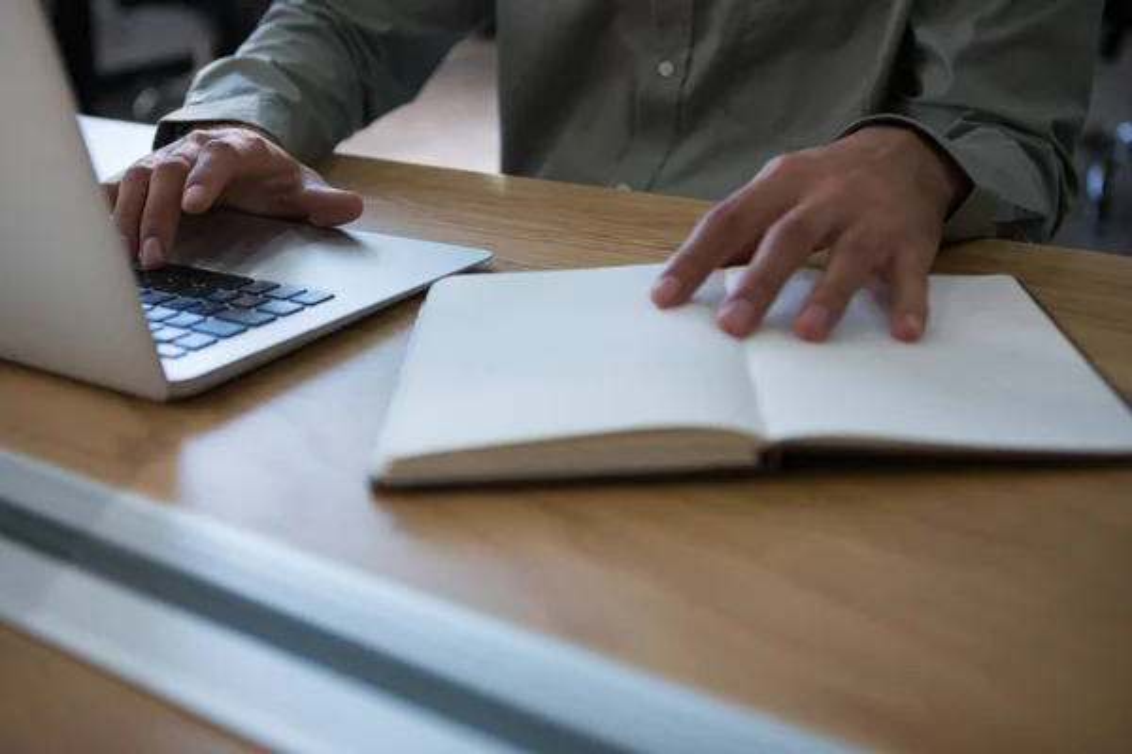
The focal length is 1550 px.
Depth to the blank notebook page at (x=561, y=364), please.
61.5 centimetres
